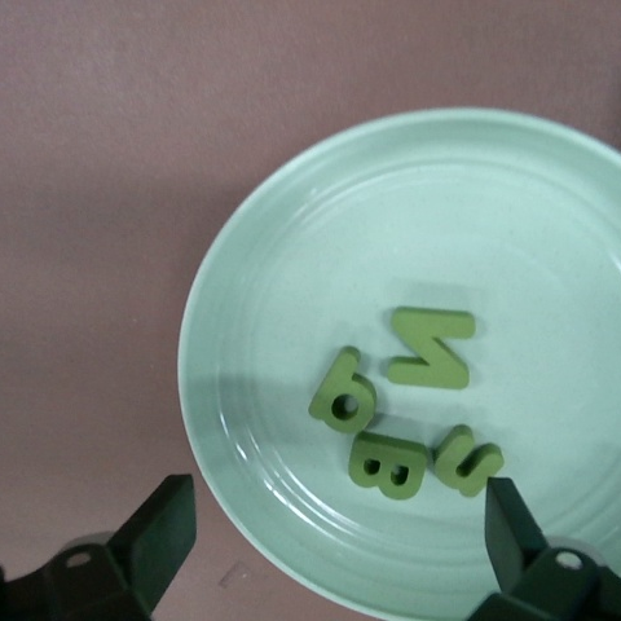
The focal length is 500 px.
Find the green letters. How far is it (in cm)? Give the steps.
Position in the image: (430, 348)
Opposite edges: (428, 387), (434, 310)
Size in the image = sqrt((434 - 428)**2 + (387 - 310)**2) = 77 px
True size ~ 3.1 cm
Depth = focal length * true size / size in the image = 500 * 3.1 / 77 = 20.1 cm
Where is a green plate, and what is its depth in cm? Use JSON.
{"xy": [278, 233], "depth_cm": 18.4}
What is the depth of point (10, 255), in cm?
21.3
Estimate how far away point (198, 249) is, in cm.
20.3
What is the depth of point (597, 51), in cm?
17.1
